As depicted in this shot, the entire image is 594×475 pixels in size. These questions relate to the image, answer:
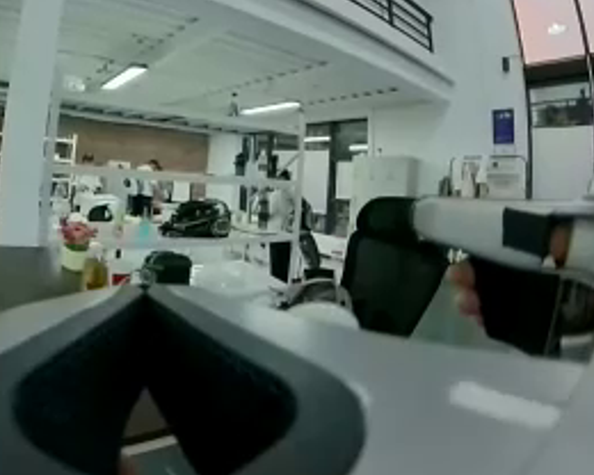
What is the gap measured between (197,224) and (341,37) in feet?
6.850

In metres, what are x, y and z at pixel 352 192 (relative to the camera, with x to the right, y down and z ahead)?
(0.878, -0.667, 5.707)

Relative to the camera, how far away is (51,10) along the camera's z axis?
1.109m

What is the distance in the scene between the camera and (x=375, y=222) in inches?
60.63

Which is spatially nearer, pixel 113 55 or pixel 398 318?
pixel 398 318

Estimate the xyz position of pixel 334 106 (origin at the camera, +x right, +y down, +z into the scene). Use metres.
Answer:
(0.772, -2.272, 6.162)

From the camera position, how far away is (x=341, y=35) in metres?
2.854

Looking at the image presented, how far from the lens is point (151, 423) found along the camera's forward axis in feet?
1.900

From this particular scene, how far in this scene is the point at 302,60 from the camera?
390.4cm

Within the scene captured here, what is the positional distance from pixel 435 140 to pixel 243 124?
12.912ft

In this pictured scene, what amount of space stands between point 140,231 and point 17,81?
1145 millimetres

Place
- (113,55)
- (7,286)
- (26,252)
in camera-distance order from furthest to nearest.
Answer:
1. (113,55)
2. (26,252)
3. (7,286)

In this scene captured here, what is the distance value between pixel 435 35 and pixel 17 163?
5879 millimetres

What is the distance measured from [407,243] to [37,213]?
161.0 cm

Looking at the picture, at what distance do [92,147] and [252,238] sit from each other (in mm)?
4307

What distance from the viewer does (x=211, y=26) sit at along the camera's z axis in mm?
2482

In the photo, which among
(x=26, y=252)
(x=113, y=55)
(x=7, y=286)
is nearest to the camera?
(x=7, y=286)

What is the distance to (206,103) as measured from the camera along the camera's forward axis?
574.8cm

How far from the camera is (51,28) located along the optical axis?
1.140 m

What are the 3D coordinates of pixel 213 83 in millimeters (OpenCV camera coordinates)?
(-1145, -2294, 4775)

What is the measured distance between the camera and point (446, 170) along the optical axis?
17.166 feet

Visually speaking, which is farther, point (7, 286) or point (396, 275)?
point (396, 275)
